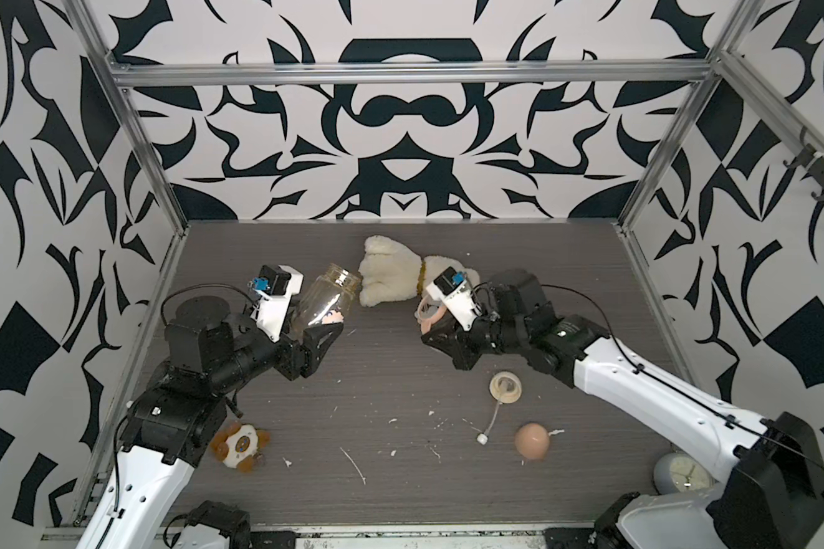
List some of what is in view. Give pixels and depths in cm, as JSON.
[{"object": "pink bottle cap", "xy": [531, 441], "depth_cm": 84.1}]
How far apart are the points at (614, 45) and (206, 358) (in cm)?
93.7
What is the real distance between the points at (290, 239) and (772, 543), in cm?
104.5
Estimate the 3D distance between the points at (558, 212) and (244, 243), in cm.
84.1
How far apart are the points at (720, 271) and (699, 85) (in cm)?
38.0
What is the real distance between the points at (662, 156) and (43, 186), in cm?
125.8
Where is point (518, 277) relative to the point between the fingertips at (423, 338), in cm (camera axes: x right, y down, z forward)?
11.2, -10.4, -16.5
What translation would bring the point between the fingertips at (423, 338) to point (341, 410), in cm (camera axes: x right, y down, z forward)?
-14.9, 15.8, 12.4
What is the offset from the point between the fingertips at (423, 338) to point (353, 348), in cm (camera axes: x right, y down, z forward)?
-13.2, 5.2, 21.6
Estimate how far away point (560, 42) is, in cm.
91.5
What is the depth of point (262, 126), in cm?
105.1
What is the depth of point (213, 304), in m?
0.53
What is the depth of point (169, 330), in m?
0.49
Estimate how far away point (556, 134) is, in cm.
108.7
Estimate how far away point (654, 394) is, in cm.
50.0
